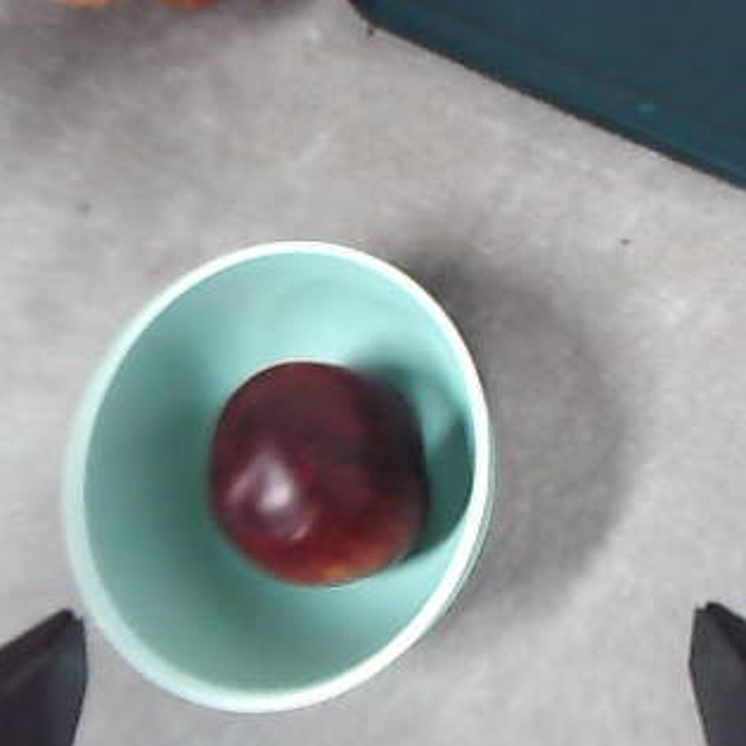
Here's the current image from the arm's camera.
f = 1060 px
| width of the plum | 57 mm |
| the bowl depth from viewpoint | 300 mm |
